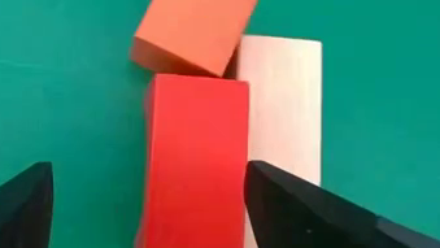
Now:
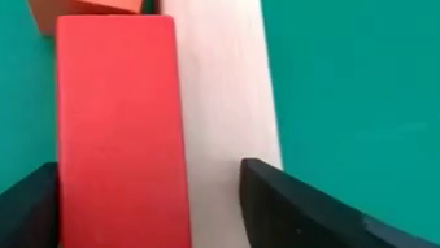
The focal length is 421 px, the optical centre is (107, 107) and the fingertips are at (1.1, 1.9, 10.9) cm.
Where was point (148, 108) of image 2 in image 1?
[220, 158]
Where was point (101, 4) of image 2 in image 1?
[194, 63]
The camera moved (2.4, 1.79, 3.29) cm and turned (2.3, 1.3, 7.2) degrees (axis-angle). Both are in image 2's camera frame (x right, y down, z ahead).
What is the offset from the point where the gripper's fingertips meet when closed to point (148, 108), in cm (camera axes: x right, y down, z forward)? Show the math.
In image 1: (220, 158)
Lens distortion: small
With the camera's turn undone = (220, 158) rotated by (-2.3, -1.3, -7.2) degrees = (217, 161)
Shift in x = 217 − 148 = 69 px
Pixels from centre = 217 − 107 = 110 px
Depth = (focal length × move right − pixels from centre × move ahead) / shift = (421 × 2.4 − 110 × 3.29) / 69 = (1010.4 − 361.9) / 69 = 648.5 / 69 = 9.4 cm
Right of the camera = (x − centre x) × depth / focal length = (148 − 107) × 9.4 / 421 = 0.9 cm
Down from the camera = (y − centre y) × depth / focal length = (108 − 107) × 9.4 / 421 = 0.0 cm
From the fingertips = (right, down, depth) − fingertips = (0.9, 0.0, 9.4) − (1.1, 1.9, 10.9) = (-0.2, -1.9, -1.5) cm
Would closing now pinch that exact spot? no
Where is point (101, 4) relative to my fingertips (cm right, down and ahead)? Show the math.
In image 1: (194, 63)
Lens distortion: small
With the camera's turn undone = (194, 63) rotated by (-2.3, -1.3, -7.2) degrees = (179, 70)
Shift in x = 179 − 101 = 78 px
Pixels from centre = 179 − 107 = 72 px
Depth = (focal length × move right − pixels from centre × move ahead) / shift = (421 × 2.4 − 72 × 3.29) / 78 = (1010.4 − 236.88) / 78 = 773.52 / 78 = 9.9 cm
Right of the camera = (x − centre x) × depth / focal length = (101 − 107) × 9.9 / 421 = -0.1 cm
Down from the camera = (y − centre y) × depth / focal length = (4 − 107) × 9.9 / 421 = -2.4 cm
From the fingertips = (right, down, depth) − fingertips = (-0.1, -2.4, 9.9) − (1.1, 1.9, 10.9) = (-1.2, -4.3, -1.0) cm
Would closing now pinch that exact spot? no
